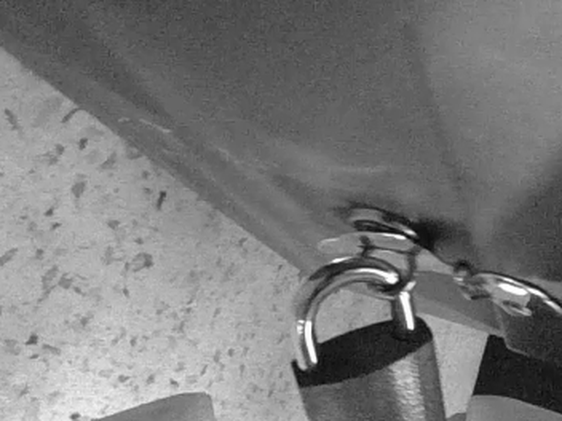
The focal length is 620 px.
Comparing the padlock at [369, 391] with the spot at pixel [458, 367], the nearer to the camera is the padlock at [369, 391].
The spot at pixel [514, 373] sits 653 millimetres from the camera.
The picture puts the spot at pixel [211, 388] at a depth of 150 millimetres.
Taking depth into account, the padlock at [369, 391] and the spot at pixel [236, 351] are 61 millimetres apart.
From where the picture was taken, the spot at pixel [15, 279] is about 92 millimetres away.
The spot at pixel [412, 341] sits 105 millimetres from the camera.
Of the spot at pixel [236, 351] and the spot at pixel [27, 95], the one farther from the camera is the spot at pixel [236, 351].
